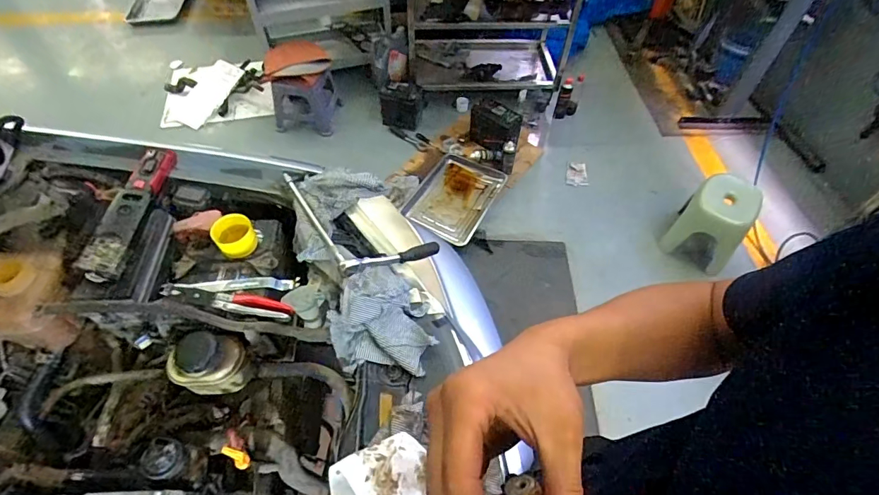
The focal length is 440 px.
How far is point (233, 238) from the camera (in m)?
0.81
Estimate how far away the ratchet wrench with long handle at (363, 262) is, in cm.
89.5
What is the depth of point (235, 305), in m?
0.75
